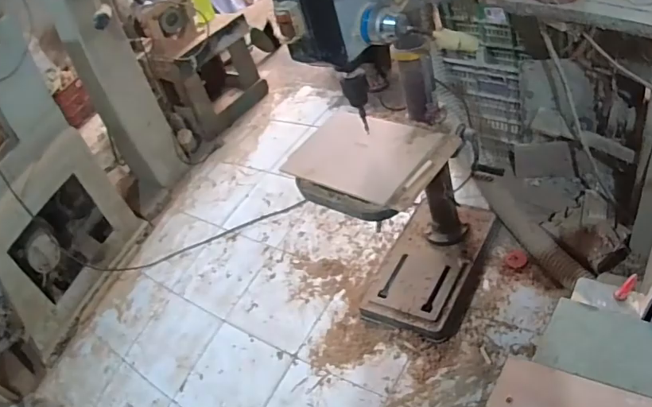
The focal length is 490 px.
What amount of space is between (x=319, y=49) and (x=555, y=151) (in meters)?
0.90

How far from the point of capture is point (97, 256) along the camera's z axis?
1.80 m

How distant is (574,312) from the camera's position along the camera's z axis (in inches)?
18.89

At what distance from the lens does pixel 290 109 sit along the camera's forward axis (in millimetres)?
2230

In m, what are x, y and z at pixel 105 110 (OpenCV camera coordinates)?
(-0.995, -0.399, 1.970)

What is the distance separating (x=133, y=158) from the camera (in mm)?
1946

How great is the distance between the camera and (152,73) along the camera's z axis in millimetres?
2101

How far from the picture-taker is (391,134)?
979mm

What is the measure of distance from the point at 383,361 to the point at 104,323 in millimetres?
1038

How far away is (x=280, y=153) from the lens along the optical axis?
2005mm

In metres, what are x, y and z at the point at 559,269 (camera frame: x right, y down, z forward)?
(0.590, 0.169, 1.138)

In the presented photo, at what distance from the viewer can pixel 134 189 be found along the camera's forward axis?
87.05 inches

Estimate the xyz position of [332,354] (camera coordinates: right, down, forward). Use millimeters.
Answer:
(5, 392, 1258)

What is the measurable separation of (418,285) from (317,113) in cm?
113.1

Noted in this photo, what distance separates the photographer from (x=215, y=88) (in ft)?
7.88
